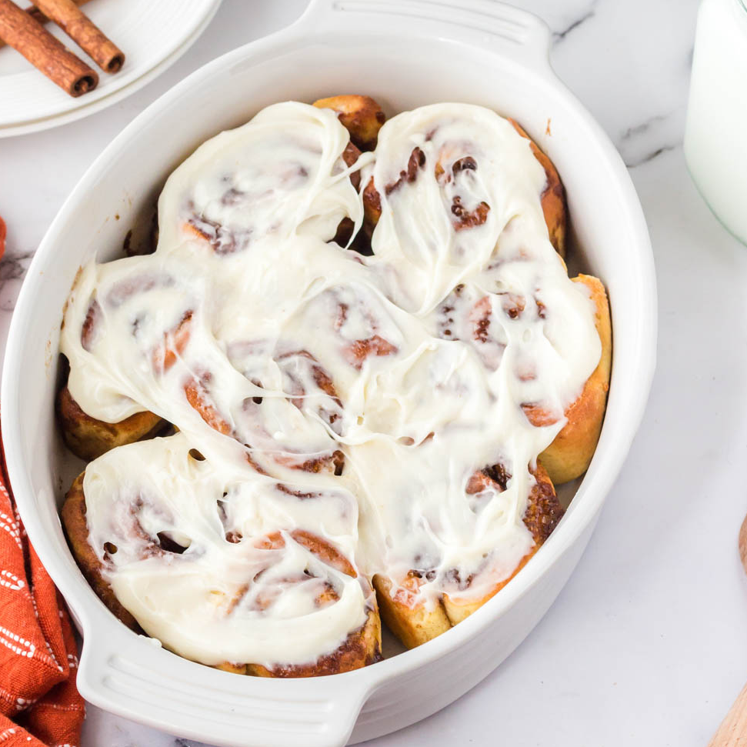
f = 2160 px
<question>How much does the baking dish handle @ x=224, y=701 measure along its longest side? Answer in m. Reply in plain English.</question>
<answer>Somewhere around 0.086 m.</answer>
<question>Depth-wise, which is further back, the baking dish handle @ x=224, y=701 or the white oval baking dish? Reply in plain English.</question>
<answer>The more distant is the white oval baking dish.</answer>
